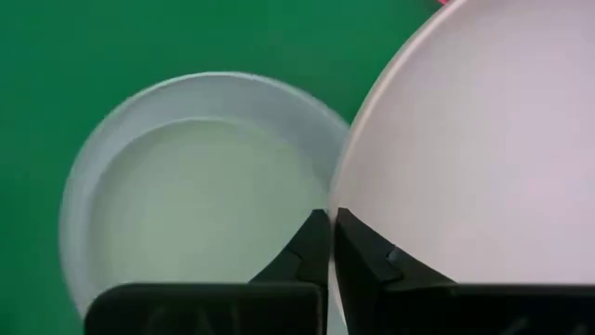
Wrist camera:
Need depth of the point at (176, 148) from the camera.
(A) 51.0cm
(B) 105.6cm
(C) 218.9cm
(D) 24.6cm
D
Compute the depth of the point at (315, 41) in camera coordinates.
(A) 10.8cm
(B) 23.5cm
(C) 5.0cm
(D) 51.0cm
B
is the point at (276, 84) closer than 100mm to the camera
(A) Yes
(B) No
B
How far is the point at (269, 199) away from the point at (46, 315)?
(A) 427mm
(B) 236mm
B
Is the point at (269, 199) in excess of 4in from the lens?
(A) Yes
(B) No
A
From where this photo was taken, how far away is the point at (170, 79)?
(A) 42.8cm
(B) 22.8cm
B
